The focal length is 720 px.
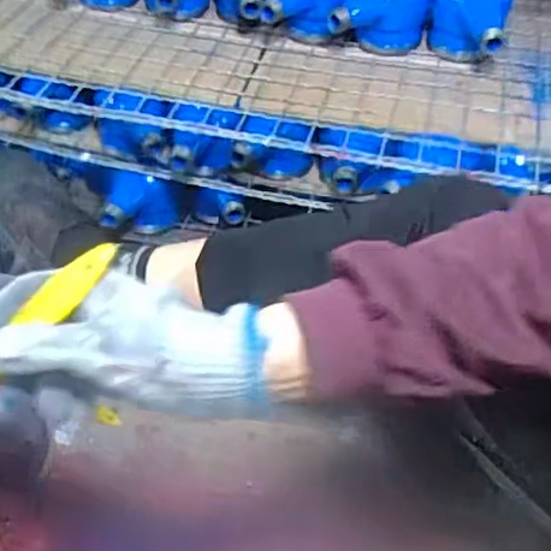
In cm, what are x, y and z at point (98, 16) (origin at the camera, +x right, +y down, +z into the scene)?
(-20.9, -30.3, 83.5)

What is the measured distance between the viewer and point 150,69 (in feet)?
2.50

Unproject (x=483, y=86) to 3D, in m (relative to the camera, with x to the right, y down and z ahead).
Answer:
(0.212, -0.196, 0.767)

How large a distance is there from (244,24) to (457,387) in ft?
1.91

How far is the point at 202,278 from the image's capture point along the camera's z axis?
672mm

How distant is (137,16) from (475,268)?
0.62 meters

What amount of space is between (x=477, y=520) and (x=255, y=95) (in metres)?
0.50

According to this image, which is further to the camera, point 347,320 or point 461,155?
point 461,155

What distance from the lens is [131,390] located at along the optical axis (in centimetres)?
34.9

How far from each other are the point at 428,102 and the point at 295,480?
0.41m

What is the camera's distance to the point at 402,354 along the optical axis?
36.3 centimetres

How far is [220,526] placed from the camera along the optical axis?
71.7 centimetres

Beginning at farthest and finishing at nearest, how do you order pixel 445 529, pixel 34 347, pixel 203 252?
pixel 445 529
pixel 203 252
pixel 34 347

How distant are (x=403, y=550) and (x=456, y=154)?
1.309 ft

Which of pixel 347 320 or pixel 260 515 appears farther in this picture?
pixel 260 515

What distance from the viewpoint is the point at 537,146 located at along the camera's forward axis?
2.299ft

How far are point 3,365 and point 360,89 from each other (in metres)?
0.52

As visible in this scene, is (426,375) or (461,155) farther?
(461,155)

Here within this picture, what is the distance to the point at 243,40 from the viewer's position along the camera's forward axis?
82.7 centimetres

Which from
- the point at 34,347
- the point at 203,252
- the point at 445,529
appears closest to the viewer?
the point at 34,347

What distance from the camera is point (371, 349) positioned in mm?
366

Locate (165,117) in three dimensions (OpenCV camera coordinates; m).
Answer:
(-0.111, -0.157, 0.713)

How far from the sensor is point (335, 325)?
1.197ft
